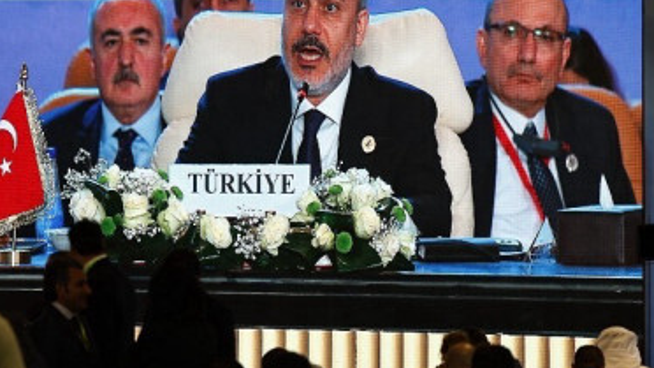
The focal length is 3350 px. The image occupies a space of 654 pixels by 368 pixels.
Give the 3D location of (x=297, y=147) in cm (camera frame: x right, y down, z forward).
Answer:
(-18, -22, 2030)

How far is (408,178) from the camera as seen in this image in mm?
20093

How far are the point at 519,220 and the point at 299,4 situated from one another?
1973 millimetres

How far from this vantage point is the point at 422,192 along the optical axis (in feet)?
65.8

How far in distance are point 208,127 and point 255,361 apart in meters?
1.78

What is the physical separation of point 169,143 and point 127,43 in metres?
0.78

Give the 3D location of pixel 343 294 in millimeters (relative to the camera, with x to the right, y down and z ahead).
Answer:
(95, 632, 19116)

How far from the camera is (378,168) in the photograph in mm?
20092

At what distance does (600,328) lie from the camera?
19.0 metres

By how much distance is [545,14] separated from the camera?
19.9 meters

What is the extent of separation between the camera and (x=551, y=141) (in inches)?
782

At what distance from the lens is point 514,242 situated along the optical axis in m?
19.7

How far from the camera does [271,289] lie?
1917 cm

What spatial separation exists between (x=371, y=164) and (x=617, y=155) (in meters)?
1.52

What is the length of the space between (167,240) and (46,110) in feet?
7.66

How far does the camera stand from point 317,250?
18.8 metres

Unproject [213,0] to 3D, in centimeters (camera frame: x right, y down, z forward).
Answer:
(-70, -114, 2081)

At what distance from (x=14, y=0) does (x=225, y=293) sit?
294cm
